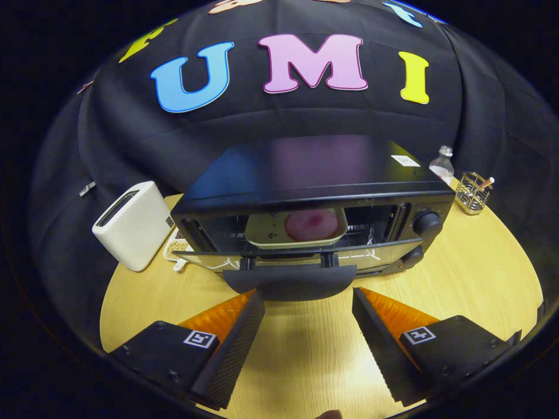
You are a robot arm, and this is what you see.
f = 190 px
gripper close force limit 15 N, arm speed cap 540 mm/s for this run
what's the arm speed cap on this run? 540 mm/s
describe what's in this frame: A gripper with two orange-lined fingers faces an open black toaster oven on a light wooden table, with colourful letters on a dark cloth behind.
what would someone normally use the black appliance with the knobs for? It's normally used for heating, toasting or baking food.
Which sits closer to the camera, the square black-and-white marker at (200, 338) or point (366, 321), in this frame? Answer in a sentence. Pretty sure it's the square black-and-white marker at (200, 338).
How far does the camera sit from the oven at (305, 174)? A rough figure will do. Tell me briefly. About 19 cm.
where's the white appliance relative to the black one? It's on the table to the left of the black appliance, next to it.
